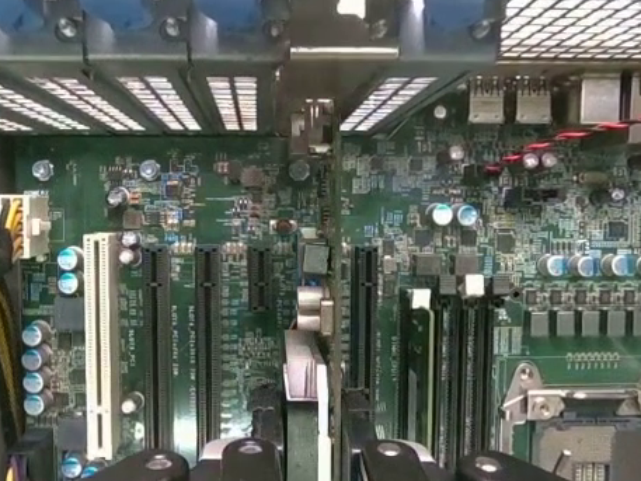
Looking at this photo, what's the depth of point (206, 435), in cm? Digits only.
21.8
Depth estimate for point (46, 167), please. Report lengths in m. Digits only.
0.207
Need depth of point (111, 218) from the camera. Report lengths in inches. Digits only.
8.3
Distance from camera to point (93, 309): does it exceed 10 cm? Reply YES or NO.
YES
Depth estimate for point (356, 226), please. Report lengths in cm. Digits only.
22.2
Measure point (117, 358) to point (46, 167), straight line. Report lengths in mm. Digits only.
80
